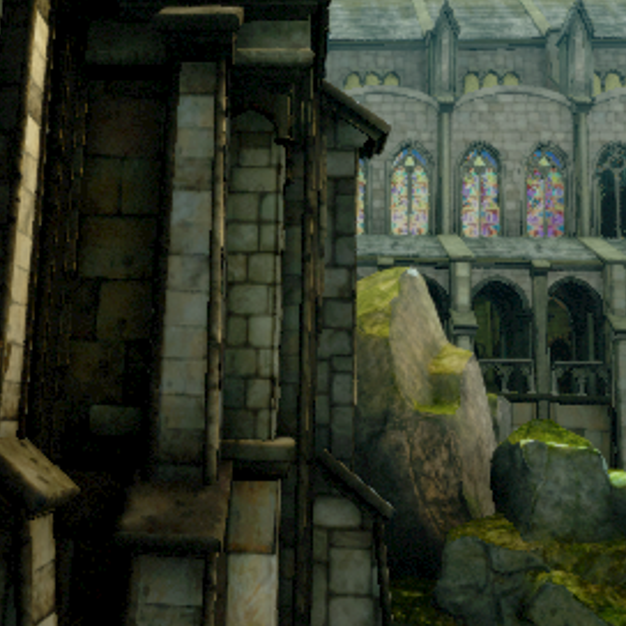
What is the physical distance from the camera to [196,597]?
5.50 metres

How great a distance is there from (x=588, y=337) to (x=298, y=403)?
27.9m

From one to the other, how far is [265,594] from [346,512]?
1.93m

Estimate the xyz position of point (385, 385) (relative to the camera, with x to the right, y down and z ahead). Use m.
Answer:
(1.03, 1.10, 11.46)

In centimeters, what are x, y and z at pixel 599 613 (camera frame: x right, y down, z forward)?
(281, 301, 785)

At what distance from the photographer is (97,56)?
656cm

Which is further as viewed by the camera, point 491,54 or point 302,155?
point 491,54

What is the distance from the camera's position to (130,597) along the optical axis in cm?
547

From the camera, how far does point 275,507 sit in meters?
6.24

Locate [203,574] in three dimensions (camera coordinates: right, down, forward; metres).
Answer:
(-0.85, 1.97, 5.54)

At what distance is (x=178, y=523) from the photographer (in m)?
5.54

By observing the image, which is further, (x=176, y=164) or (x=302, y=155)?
(x=302, y=155)

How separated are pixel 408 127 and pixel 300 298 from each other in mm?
28499

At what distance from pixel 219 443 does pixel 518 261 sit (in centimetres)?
2668

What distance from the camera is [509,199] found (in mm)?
34580

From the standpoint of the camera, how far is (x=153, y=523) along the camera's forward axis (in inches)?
217

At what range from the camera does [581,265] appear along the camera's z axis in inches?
1227

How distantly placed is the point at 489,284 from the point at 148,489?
2681 centimetres

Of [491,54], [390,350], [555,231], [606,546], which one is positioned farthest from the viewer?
[555,231]

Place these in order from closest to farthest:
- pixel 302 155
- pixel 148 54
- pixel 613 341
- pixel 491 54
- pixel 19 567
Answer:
pixel 19 567 → pixel 148 54 → pixel 302 155 → pixel 613 341 → pixel 491 54

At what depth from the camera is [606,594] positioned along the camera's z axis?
8358 mm

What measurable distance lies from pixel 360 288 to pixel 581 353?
22.2 metres

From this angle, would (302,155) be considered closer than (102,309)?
No
